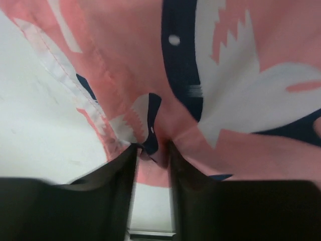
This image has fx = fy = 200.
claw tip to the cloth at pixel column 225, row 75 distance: 7 cm.
